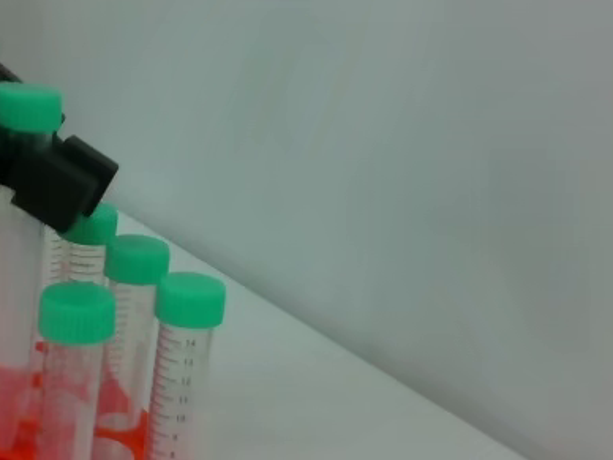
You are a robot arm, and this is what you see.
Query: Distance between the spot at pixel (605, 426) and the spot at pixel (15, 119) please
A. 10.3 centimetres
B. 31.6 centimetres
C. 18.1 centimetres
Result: B
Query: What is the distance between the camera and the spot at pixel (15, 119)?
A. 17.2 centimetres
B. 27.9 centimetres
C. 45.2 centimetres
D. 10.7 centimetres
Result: B
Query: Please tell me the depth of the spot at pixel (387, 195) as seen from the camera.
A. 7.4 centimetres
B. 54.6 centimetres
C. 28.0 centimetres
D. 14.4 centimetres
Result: B
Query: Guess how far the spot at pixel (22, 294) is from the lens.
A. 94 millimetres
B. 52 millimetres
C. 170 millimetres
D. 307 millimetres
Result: D
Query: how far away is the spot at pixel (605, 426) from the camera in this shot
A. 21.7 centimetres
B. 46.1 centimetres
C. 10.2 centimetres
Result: B
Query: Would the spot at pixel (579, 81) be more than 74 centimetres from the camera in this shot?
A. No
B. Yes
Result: A
